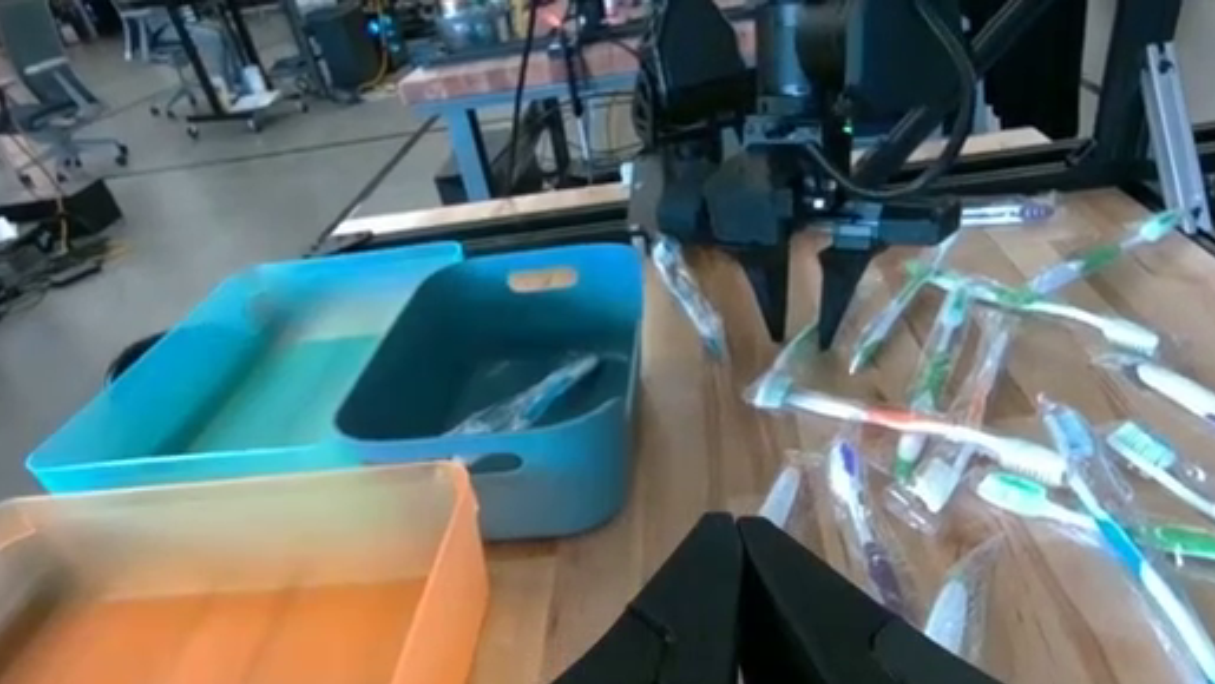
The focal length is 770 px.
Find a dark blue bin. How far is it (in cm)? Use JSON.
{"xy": [515, 310], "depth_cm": 52.2}
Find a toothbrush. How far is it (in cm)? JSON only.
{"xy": [1067, 425], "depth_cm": 39.6}
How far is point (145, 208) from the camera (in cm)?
424.3
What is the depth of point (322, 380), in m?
0.57
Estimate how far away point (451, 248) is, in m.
0.58
